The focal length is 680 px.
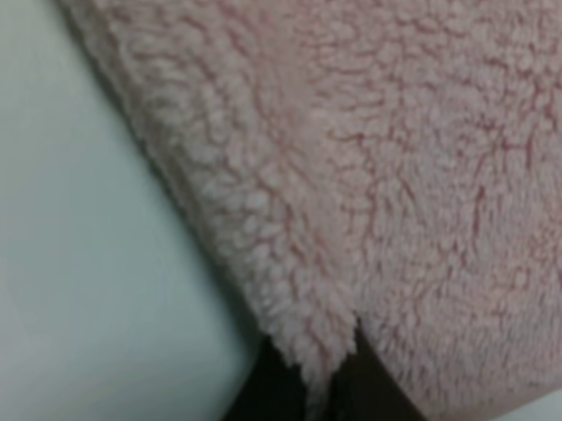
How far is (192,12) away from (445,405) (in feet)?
0.251

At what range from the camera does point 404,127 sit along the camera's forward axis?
0.329 ft

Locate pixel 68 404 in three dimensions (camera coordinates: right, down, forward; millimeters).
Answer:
(-31, 29, 101)

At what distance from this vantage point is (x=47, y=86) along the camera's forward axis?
0.097 m

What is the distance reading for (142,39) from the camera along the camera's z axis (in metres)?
0.086

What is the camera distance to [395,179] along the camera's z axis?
0.334 feet

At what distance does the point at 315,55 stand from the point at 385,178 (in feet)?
0.069

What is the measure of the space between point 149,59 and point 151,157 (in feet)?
0.045

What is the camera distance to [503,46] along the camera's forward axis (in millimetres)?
102

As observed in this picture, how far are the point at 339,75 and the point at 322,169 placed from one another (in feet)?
0.045

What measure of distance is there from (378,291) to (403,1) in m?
0.043

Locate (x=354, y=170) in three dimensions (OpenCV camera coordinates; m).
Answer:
(0.011, -0.006, 0.101)

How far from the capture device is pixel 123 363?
108 mm

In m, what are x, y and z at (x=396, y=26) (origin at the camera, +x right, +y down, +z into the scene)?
(0.017, -0.027, 0.098)

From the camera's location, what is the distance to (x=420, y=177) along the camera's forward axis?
10.2 centimetres

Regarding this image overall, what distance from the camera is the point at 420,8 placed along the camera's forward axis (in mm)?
99

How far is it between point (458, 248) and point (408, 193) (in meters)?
0.013

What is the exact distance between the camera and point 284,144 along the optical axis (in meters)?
0.095
